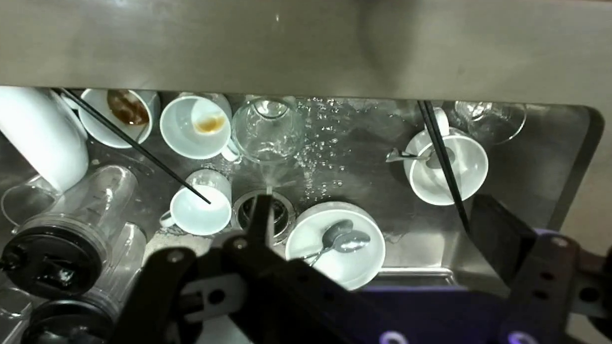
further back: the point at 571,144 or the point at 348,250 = point at 348,250
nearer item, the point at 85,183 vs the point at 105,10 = point at 105,10
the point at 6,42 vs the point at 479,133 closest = point at 6,42
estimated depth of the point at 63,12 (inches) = 12
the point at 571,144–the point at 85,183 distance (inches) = 25
